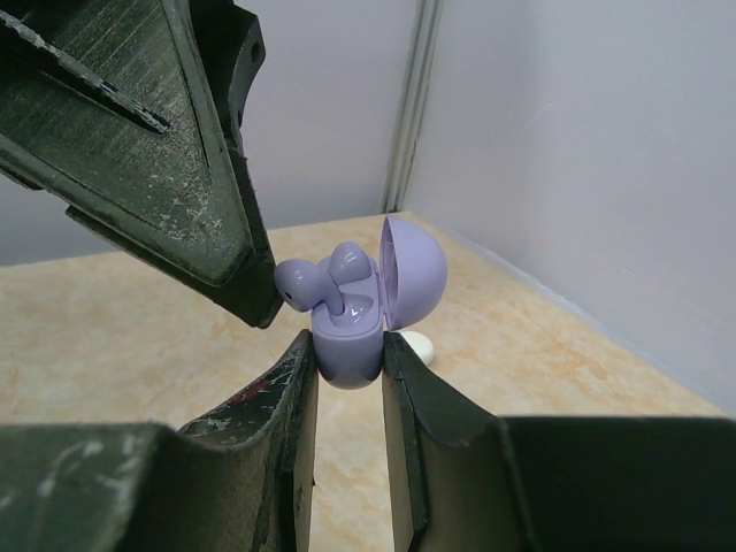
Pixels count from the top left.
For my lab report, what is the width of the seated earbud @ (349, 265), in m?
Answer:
0.013
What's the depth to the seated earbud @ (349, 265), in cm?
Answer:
13.6
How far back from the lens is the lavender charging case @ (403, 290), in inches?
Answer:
4.7
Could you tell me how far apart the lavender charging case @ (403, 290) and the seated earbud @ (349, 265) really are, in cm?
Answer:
2.4
